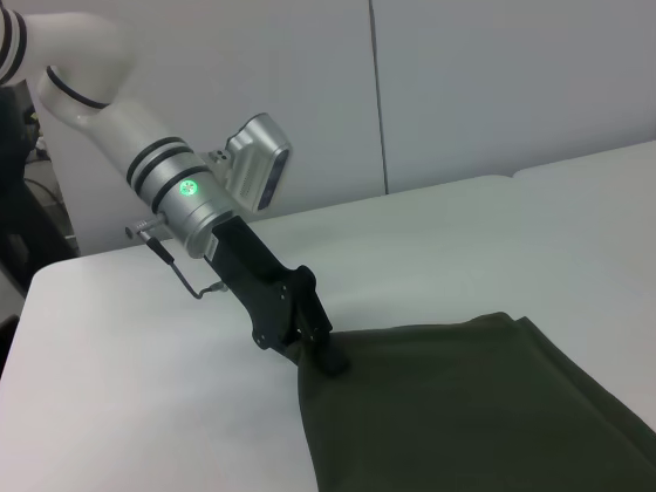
Estimate depth: the surface at [5, 311]. [m] -> 1.919m.
If I'm looking through this camera, how far away is the surface at [546, 178] (m)? -> 0.906m.
From this vantage point, how far off is the surface at [24, 137] (m)? -> 1.708m.
Taking the surface at [260, 487] as the closer one, how much farther is the surface at [5, 284] (m)? -> 1.425m.
What's the extra depth of the surface at [583, 63] beyond the surface at [622, 336] (m)? -> 0.334m.
Distance between the surface at [5, 311] and the surface at [622, 336] please
[m] -> 1.729m.
Can you estimate how far the surface at [546, 178] is from the surface at [260, 487] (m)? -> 0.584m.
